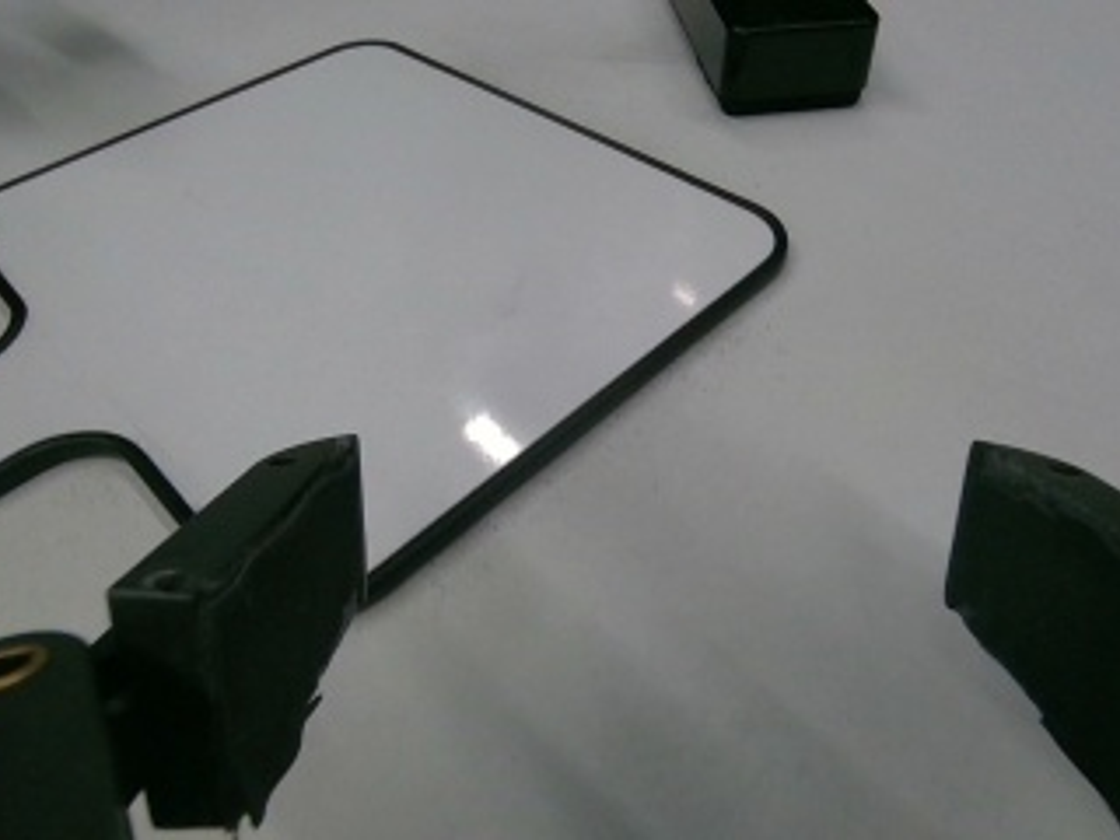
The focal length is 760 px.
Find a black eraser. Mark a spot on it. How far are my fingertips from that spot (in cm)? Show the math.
Where the fingertips would meet: at (639, 464), depth: about 11.2 cm
Black eraser: at (785, 50), depth: about 23.8 cm
Ahead = object depth - fingertip depth = 23.8 - 11.2 = 12.6 cm
Right of the fingertips: about 5.6 cm
Down from the fingertips: about -12.2 cm
Total distance = sqrt(ahead^2 + right^2 + down^2) = sqrt(12.6^2 + 5.6^2 + (-12.2)^2) = 18.4 cm
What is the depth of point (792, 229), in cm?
21.0
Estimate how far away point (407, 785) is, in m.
0.120
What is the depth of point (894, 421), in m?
0.164
